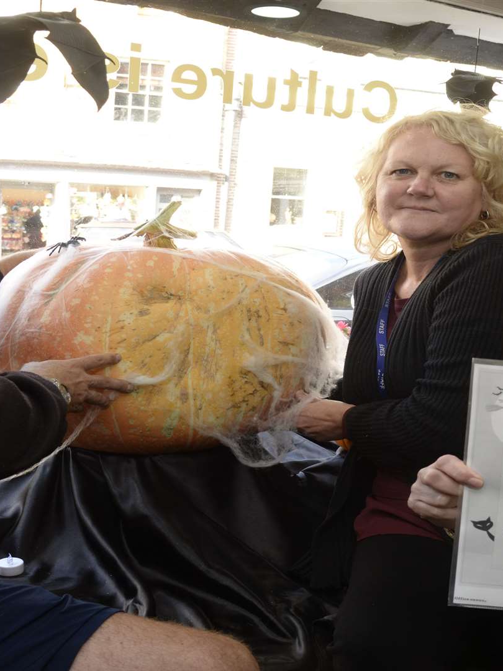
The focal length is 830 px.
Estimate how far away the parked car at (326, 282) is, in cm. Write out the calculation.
Opposite edges: (269, 249), (350, 329)
Real size ≈ 35.0 cm
Apparent size = √((350 − 269)² + (329 − 249)²) = 114 px
Depth = focal length × real size ÷ apparent size = 830 × 35.0 ÷ 114 = 254.8 cm
